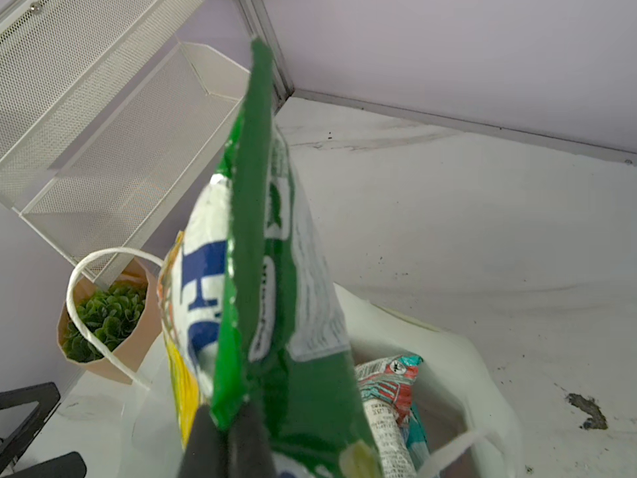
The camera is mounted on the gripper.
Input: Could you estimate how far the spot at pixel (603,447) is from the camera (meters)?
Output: That's 0.467 meters.
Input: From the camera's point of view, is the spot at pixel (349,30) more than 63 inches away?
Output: no
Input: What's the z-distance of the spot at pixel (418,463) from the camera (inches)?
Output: Roughly 14.1 inches.
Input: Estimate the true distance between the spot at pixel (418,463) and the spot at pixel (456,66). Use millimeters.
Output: Around 472 millimeters, point to point.
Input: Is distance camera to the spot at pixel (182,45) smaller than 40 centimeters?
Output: no
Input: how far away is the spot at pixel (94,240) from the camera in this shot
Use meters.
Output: 0.587 meters from the camera.
